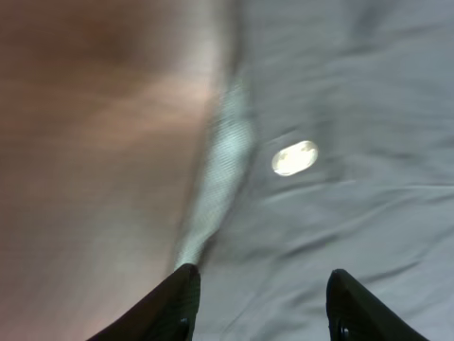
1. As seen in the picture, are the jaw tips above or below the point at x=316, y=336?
Above
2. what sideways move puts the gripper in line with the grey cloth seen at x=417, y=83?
Right 9 centimetres
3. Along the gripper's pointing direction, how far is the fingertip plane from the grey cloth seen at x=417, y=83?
11 centimetres
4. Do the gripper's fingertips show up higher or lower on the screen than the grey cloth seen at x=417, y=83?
Lower
